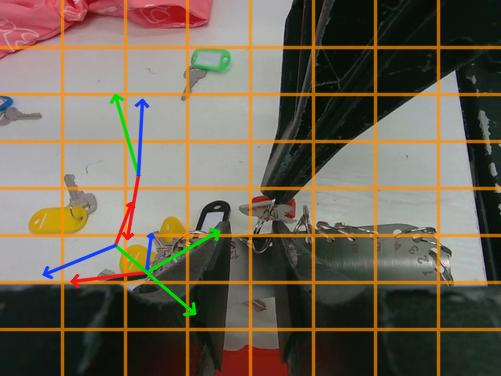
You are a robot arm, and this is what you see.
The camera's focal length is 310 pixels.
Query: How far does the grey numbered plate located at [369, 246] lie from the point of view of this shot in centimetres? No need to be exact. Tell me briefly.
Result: I'd say 14 centimetres.
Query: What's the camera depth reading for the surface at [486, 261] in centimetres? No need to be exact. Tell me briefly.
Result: 19 centimetres from the camera.
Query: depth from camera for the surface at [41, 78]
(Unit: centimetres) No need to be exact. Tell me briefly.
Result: Roughly 35 centimetres.
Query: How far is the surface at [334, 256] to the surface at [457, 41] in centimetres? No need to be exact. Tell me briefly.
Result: Roughly 10 centimetres.
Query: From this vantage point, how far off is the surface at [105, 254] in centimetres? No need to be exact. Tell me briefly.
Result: Roughly 22 centimetres.
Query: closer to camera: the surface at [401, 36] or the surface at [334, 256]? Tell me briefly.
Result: That's the surface at [401, 36].
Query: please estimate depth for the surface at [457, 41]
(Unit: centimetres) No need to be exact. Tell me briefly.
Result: Somewhere near 7 centimetres.
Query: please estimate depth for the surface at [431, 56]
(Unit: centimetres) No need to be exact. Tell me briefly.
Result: Roughly 7 centimetres from the viewpoint.
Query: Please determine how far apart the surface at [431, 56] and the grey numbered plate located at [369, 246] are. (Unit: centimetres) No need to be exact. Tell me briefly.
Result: ~9 centimetres
